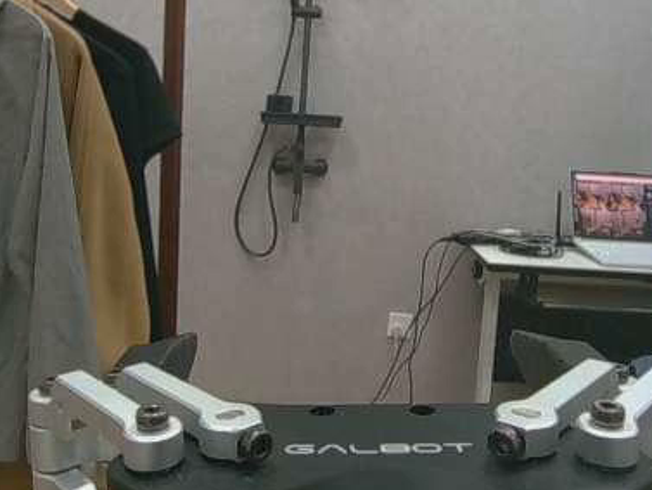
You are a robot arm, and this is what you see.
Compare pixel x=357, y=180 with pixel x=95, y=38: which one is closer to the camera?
Pixel x=95, y=38

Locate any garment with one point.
x=132, y=103

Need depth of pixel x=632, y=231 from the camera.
2.23 m

